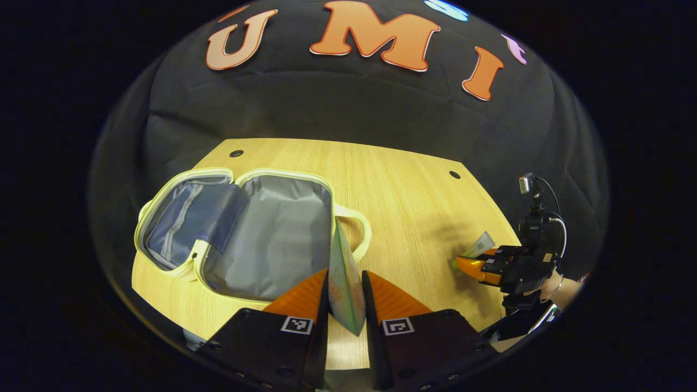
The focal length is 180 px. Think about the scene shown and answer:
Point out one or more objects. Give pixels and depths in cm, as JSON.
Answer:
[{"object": "sachet", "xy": [343, 277], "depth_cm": 10.3}]

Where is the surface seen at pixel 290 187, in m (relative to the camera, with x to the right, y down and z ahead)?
(-0.133, -0.031, 0.389)

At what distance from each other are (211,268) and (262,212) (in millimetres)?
185

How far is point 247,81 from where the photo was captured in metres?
0.395

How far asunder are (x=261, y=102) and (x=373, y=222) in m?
0.600

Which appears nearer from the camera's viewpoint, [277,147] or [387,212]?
[387,212]

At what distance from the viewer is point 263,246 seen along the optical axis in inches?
11.67

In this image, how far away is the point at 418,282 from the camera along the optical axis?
28.0cm

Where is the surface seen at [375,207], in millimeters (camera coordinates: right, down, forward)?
(70, 24, 421)

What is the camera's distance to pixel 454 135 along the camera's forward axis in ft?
1.922

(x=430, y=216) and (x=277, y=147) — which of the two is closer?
(x=430, y=216)

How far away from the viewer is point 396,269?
11.82 inches

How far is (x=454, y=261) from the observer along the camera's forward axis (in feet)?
1.034

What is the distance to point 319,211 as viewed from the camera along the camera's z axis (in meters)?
0.379

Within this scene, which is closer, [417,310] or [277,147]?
[417,310]

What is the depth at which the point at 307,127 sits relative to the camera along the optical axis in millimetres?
590

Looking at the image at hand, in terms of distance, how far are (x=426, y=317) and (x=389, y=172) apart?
1.715ft

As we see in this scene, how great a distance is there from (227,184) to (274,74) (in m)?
0.444
